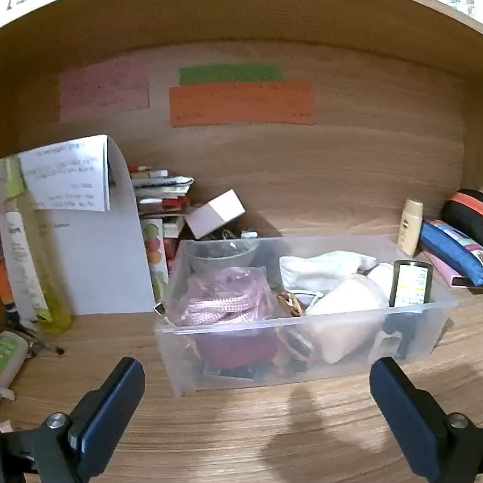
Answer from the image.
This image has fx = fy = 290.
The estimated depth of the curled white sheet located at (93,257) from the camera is 29.5 cm.
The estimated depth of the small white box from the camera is 34.8 cm.
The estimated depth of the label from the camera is 23.6 cm.
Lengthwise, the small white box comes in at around 7.1 cm.
